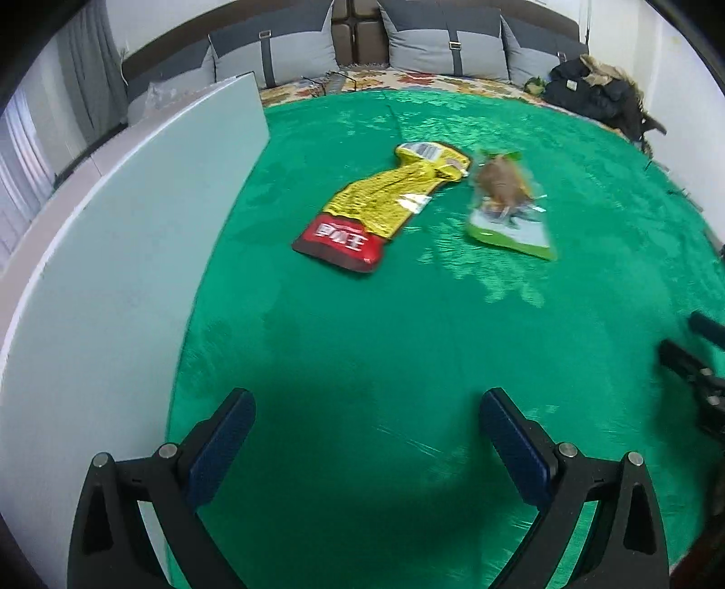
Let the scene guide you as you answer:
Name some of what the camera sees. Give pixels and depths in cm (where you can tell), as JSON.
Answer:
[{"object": "green cloth", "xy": [408, 340], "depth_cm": 13.4}, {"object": "white box wall", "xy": [113, 272]}, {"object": "brown snack", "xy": [508, 200], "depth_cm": 17.1}]

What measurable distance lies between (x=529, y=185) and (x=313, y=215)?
0.169 metres

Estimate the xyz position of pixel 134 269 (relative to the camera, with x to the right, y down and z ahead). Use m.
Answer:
(-0.115, -0.021, 0.102)

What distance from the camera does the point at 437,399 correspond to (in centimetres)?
11.7

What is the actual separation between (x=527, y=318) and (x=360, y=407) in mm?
100

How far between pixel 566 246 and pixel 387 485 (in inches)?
7.65

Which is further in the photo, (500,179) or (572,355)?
(500,179)

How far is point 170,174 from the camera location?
12.4 centimetres

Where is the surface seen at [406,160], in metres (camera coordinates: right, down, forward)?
(0.034, -0.128, 0.211)

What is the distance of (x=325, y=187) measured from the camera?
21.3cm

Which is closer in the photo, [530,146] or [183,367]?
[183,367]

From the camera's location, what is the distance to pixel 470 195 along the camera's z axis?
0.195 m

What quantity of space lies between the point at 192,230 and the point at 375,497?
0.615ft

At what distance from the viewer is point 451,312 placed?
141 millimetres

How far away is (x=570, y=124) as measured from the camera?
34.8cm

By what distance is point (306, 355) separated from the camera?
0.439 feet

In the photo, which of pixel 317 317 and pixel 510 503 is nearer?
pixel 510 503

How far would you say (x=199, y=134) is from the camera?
0.147m
